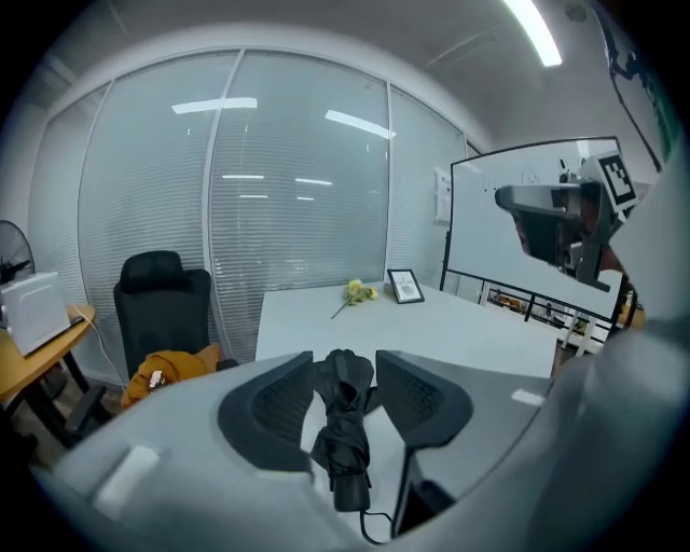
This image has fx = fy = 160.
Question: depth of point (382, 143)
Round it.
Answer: 38 inches

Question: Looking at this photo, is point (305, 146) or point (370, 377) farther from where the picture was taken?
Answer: Point (305, 146)

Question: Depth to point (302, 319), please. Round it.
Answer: 23 inches

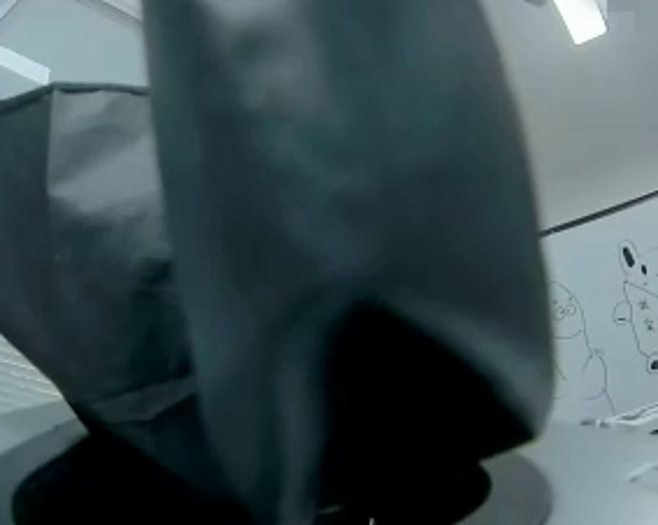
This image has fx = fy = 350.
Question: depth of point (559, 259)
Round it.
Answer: 40 inches

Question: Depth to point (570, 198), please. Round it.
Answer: 39 inches

